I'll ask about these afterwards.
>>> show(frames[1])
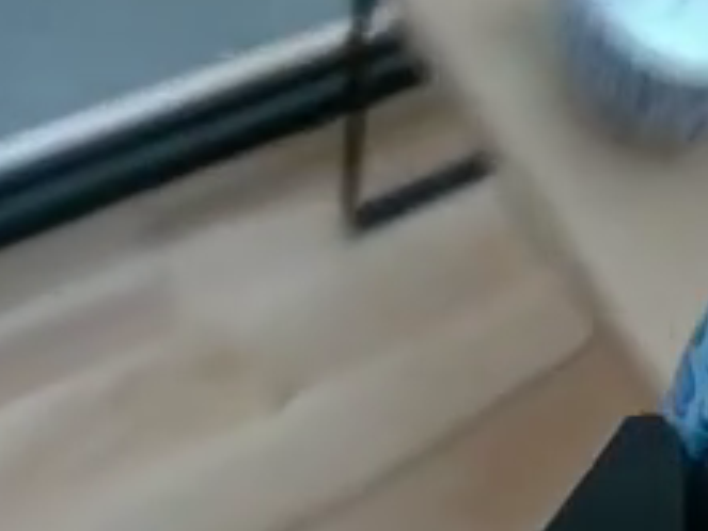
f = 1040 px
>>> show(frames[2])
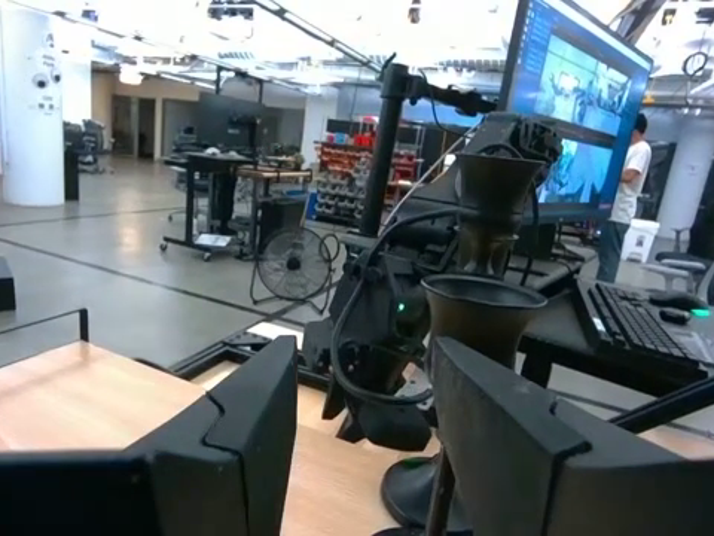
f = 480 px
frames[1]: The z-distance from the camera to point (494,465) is 14.4 in.
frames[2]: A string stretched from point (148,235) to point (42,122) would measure 66.0 in.
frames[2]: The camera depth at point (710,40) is 189.7 in.
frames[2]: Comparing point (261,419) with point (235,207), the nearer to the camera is point (261,419).
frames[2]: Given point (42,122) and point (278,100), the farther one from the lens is point (278,100).
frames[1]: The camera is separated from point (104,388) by 14.8 in.
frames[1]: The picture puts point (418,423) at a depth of 14.6 in.
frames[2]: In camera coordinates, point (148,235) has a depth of 176.0 in.
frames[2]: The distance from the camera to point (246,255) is 161.4 in.
